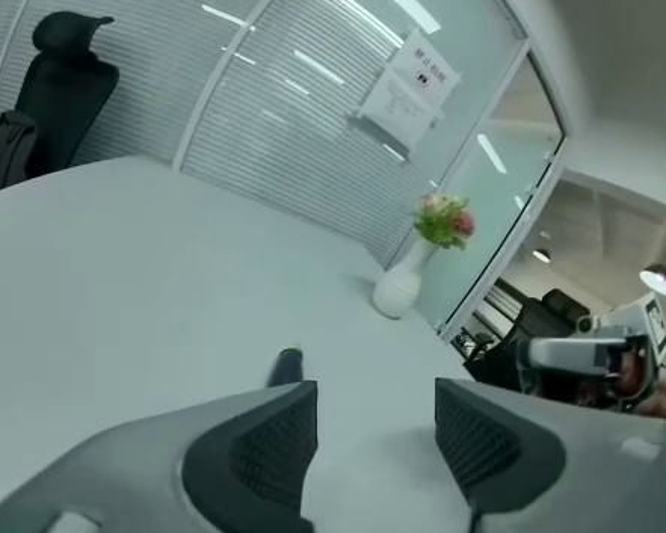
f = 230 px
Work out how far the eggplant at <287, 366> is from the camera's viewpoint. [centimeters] The depth is 24.7cm.
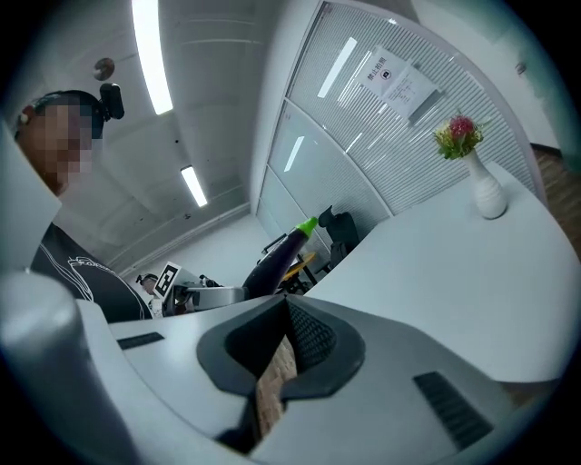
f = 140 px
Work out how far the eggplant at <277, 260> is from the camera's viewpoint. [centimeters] The depth is 16.9cm.
